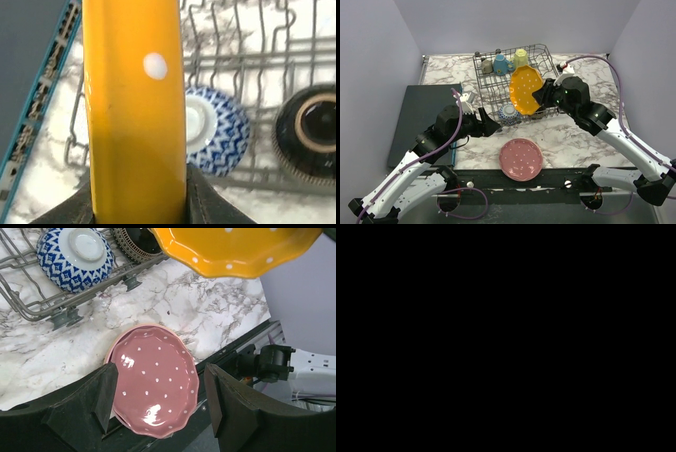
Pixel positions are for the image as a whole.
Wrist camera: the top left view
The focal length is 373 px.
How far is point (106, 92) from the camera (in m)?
0.09
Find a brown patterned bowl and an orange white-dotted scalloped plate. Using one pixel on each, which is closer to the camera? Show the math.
Brown patterned bowl: pixel (330, 132), depth ≈ 33.2 cm
Orange white-dotted scalloped plate: pixel (131, 66), depth ≈ 9.3 cm
Comparison: 9.3 < 33.2
Closer to the camera: orange white-dotted scalloped plate
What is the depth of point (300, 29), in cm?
44.4
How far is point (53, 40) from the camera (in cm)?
55.3
